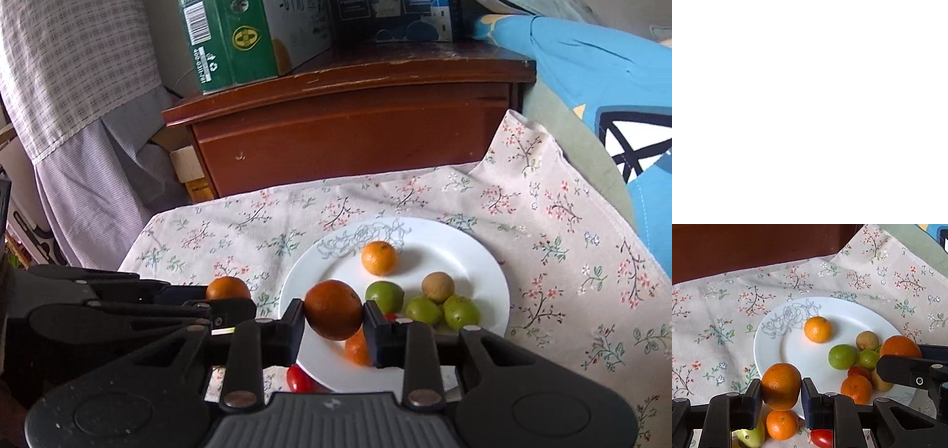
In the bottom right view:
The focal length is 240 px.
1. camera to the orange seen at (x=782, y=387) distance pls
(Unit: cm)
13.9 cm
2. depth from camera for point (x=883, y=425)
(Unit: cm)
8.1 cm
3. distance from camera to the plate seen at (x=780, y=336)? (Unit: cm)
28.2 cm
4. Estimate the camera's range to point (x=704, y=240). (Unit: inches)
11.3 in
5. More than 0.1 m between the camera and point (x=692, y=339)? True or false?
true
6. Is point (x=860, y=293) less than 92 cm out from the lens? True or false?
true
